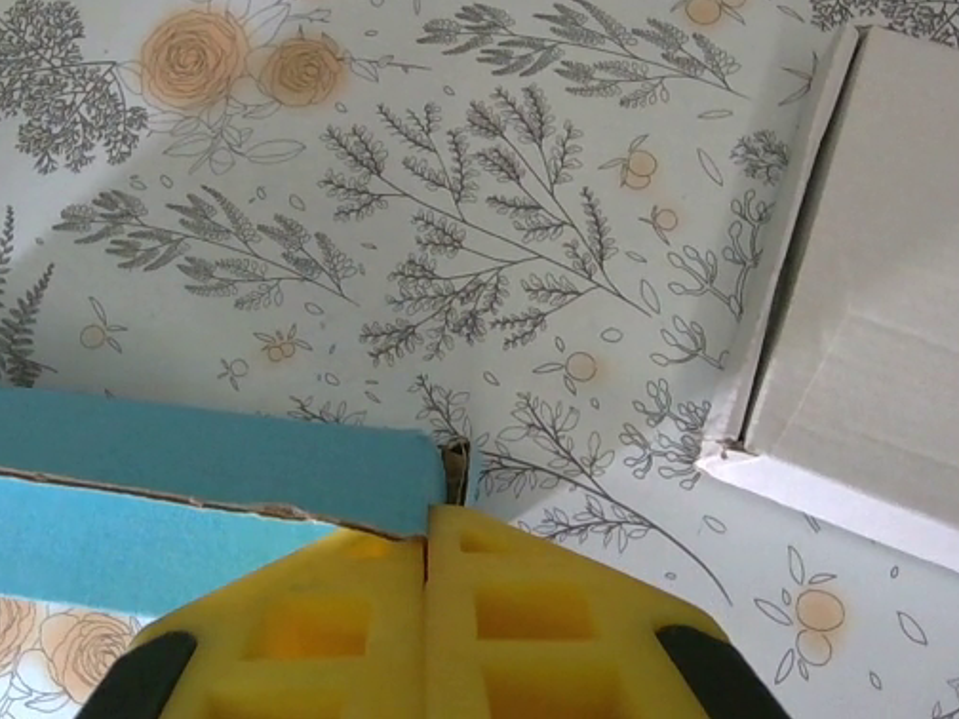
To center the gripper on the box at <868, 404>, go left or right? Reply in plain English. -> The box at <868, 404> is positioned to the gripper's right.
How far does the TCP still need to travel forward to reach the level of the box at <868, 404>? Reply in plain English. -> Ignoring sideways offset, the box at <868, 404> is ahead of the fingertips along the gripper's axis by 87 mm.
